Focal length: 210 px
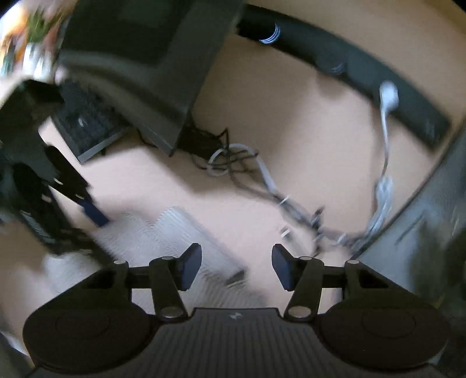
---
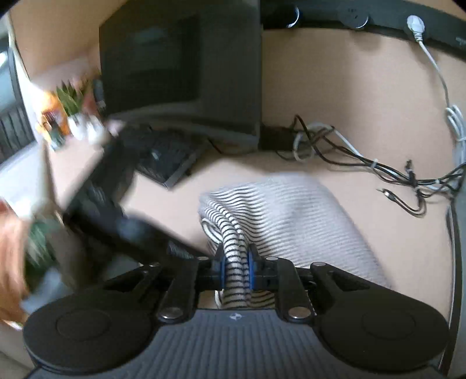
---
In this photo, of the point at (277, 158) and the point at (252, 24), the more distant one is the point at (277, 158).
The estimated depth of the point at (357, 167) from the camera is 41.4 centimetres.
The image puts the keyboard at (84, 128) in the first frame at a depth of 33.7 centimetres.
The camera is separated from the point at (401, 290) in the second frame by 19.7 centimetres.
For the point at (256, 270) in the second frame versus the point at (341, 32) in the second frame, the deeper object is the point at (341, 32) in the second frame.
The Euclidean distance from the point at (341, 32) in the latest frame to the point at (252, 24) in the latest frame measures 21.3 centimetres.
